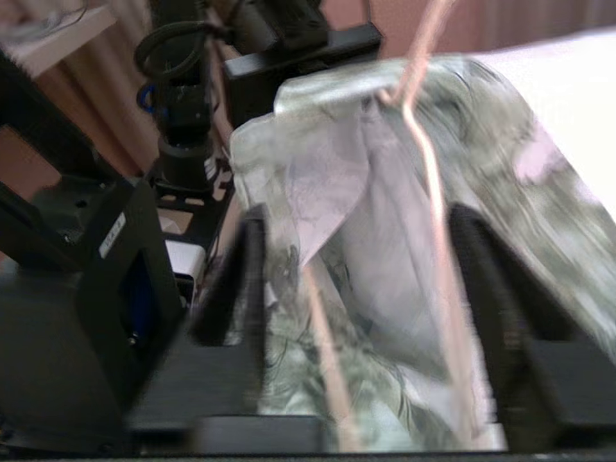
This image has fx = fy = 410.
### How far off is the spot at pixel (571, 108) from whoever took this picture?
0.591 metres.

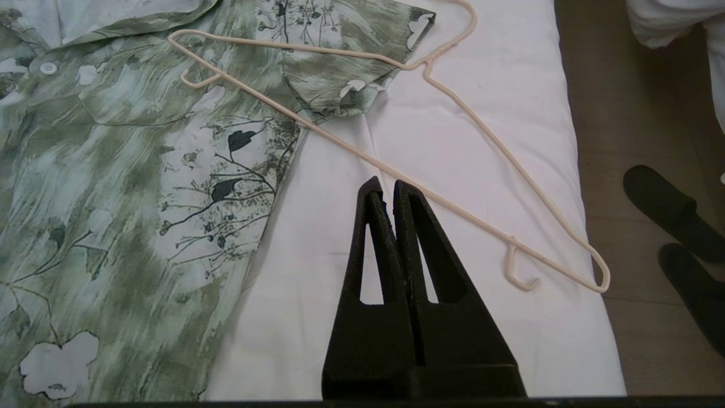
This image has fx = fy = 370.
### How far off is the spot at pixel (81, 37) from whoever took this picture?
0.332 metres.

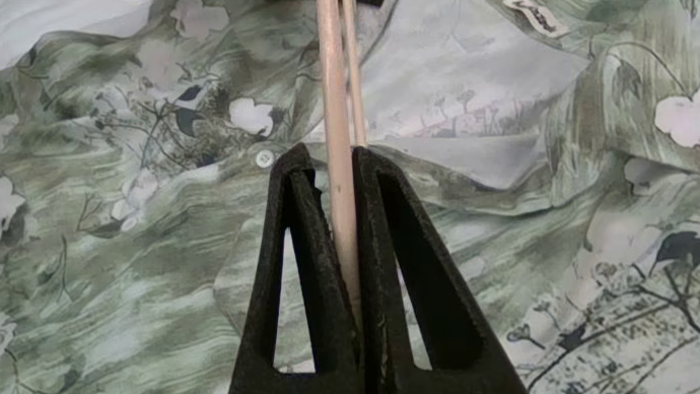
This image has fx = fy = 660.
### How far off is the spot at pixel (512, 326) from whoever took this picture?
0.313 metres.

